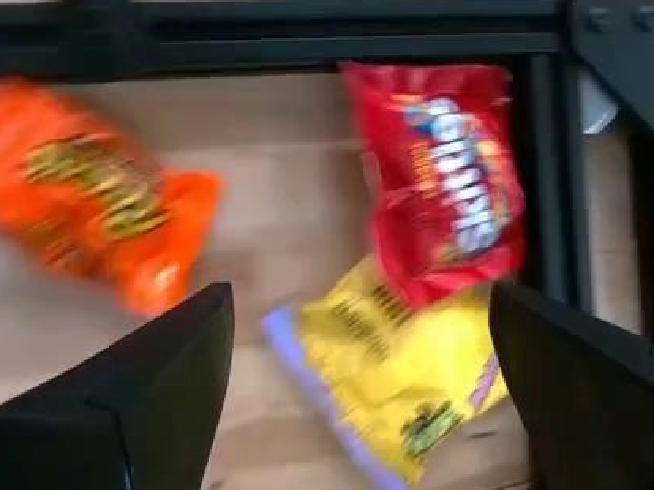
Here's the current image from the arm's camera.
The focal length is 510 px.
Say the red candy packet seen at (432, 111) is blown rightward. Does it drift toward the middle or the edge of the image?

the edge

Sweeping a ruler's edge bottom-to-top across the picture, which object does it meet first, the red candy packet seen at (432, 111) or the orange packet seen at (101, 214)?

the orange packet

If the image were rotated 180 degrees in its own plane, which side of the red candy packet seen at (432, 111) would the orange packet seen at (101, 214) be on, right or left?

right

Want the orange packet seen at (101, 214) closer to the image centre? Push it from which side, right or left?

left

